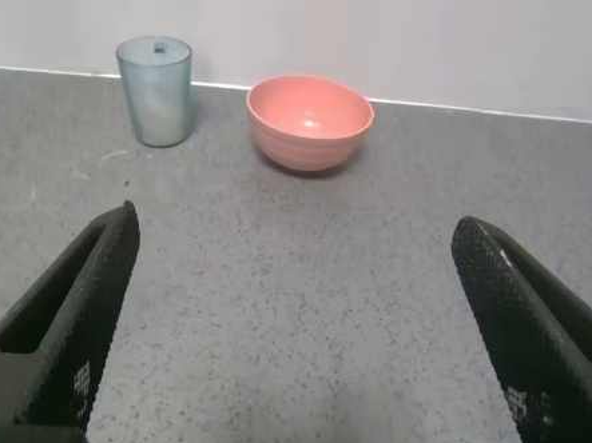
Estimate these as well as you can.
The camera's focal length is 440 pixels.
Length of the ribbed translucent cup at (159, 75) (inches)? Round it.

It's 5 in long.

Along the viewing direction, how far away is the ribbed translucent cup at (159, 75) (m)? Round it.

Roughly 0.47 m from the viewpoint.

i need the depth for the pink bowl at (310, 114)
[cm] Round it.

The pink bowl at (310, 114) sits about 57 cm away.

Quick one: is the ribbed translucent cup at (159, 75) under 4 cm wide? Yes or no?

No.

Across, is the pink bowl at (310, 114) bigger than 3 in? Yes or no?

Yes.

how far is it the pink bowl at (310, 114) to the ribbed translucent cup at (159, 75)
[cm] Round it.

Estimated: 20 cm.

